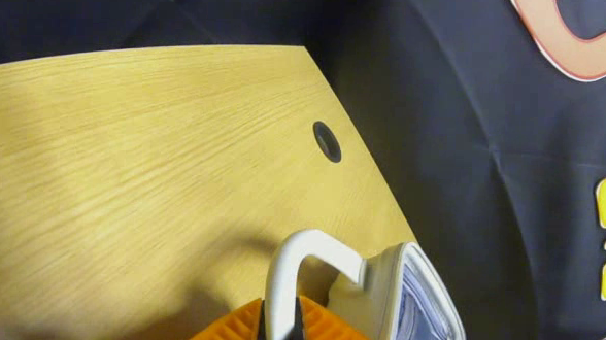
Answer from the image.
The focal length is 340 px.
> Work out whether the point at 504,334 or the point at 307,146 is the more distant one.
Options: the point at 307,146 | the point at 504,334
the point at 504,334
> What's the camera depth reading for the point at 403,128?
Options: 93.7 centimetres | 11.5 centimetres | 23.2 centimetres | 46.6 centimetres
46.6 centimetres
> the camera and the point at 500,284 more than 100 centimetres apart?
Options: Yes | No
No
